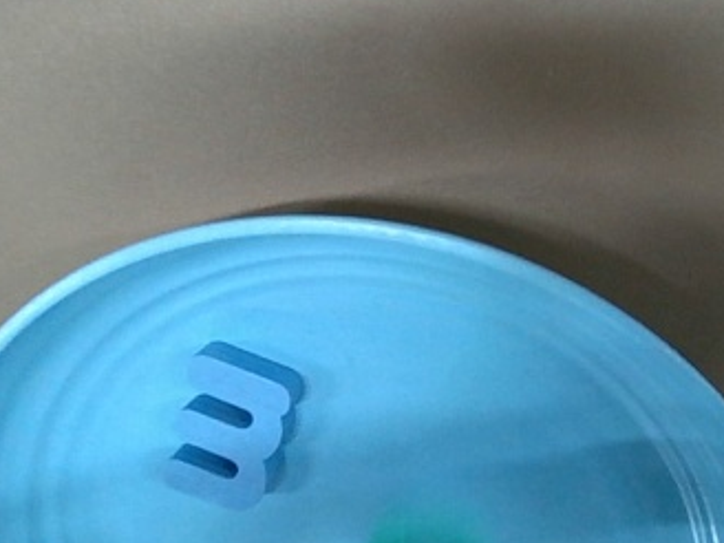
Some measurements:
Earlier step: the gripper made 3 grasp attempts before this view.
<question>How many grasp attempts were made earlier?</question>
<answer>3 attempts</answer>
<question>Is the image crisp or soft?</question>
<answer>soft and slightly blurry</answer>
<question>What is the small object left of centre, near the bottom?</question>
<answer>a blue letter-shaped piece, like an m</answer>
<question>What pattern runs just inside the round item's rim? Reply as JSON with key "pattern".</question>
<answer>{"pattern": "concentric rings"}</answer>
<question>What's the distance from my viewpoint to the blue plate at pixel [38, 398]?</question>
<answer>It's about 19.3 centimetres away.</answer>
